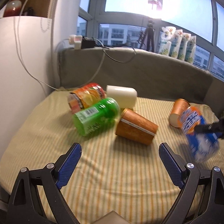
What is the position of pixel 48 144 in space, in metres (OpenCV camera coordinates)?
(-0.156, 0.077, 0.214)

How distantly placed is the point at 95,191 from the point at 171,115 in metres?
0.28

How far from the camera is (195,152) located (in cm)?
15.0

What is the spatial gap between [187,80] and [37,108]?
67.8 centimetres

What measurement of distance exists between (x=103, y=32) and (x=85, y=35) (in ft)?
0.69

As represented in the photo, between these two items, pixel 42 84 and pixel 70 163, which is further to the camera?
pixel 42 84

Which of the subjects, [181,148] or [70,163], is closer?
[70,163]

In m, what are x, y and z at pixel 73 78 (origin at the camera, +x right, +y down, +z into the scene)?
(-0.186, -0.162, 0.473)

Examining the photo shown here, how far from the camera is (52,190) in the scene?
4.5 centimetres

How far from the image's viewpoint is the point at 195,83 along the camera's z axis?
16.40 inches

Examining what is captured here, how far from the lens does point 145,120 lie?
22.6 centimetres

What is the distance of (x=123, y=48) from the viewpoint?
400 millimetres

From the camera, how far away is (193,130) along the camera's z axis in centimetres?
16.9

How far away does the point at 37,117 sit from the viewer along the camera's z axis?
0.29 meters

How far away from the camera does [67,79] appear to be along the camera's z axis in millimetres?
478

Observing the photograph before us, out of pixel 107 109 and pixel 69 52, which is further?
pixel 69 52

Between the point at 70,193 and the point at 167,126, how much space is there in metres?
0.31

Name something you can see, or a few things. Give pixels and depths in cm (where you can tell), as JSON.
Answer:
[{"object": "red-orange cup", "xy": [85, 98], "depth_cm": 27.6}, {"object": "small orange cup", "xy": [179, 110], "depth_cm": 27.3}, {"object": "brown cup", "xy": [136, 127], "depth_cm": 21.3}, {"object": "grey backrest", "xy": [156, 72], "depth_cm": 42.2}, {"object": "white cabinet", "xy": [19, 69]}, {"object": "white cup", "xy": [122, 95], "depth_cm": 32.0}]
